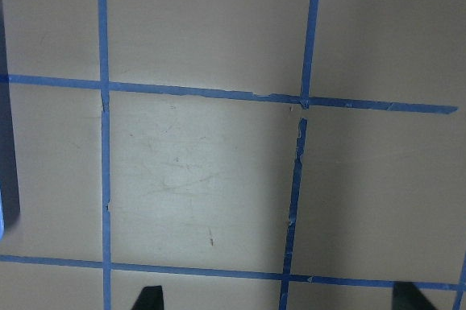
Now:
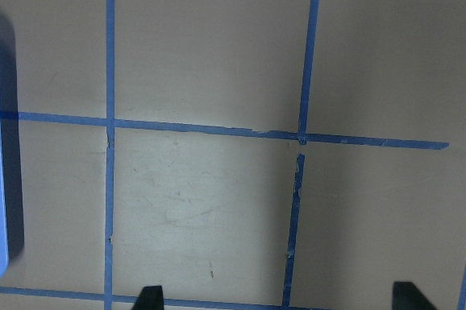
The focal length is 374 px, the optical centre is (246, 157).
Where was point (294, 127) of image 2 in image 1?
[296, 90]
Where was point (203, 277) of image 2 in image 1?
[203, 245]
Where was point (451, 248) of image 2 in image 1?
[455, 216]
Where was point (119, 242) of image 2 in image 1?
[117, 210]
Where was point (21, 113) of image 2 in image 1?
[11, 76]
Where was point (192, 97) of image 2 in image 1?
[189, 58]
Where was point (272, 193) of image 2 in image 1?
[273, 159]
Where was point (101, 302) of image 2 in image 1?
[100, 270]
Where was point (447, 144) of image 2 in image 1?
[456, 108]
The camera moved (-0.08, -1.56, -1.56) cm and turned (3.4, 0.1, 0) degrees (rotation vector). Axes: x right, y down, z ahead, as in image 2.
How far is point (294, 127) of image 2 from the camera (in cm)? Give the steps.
Match in image 1: (296, 90)
Lens distortion: small
With the camera's turn undone = (296, 90) rotated by (-3.4, -0.1, 0) degrees = (295, 113)
Disparity in y = 113 - 127 = -14 px
Pixels from centre = 113 - 157 = -44 px
Depth = (focal length × move down - pixels from centre × move ahead) / disparity = (374 × (-1.56) - (-44) × (-1.56)) / (-14) = (-583.44 - 68.64) / (-14) = -652.08 / (-14) = 46.6 cm
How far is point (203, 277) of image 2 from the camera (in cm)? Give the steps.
Match in image 1: (203, 245)
Lens distortion: small
With the camera's turn undone = (203, 245) rotated by (-3.4, -0.1, 0) degrees = (202, 269)
Disparity in y = 269 - 277 = -8 px, too small to triangulate
Estimated depth ≈ 50.3 cm
